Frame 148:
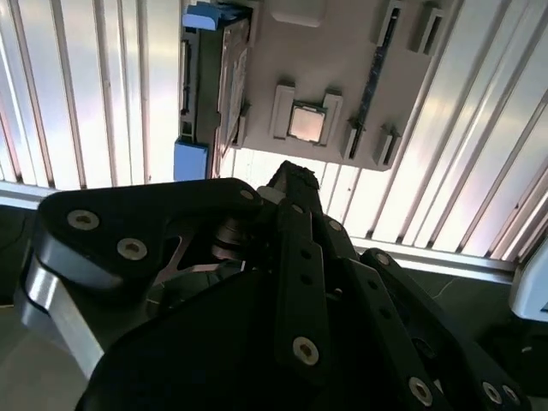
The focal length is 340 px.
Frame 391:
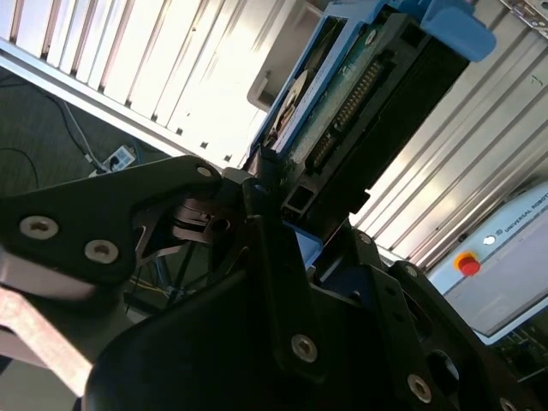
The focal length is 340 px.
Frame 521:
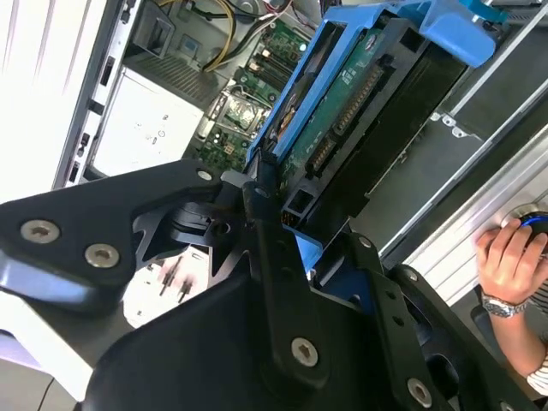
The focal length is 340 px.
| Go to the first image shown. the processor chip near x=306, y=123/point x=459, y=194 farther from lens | Point x=459, y=194. |
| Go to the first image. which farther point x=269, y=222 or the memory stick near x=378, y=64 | The memory stick near x=378, y=64. |
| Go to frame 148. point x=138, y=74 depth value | 34.0 cm. |
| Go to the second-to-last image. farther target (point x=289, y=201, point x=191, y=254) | Point x=191, y=254. |
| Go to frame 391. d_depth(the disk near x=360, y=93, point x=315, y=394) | 4.1 cm. |
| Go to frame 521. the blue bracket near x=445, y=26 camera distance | 9.4 cm. |
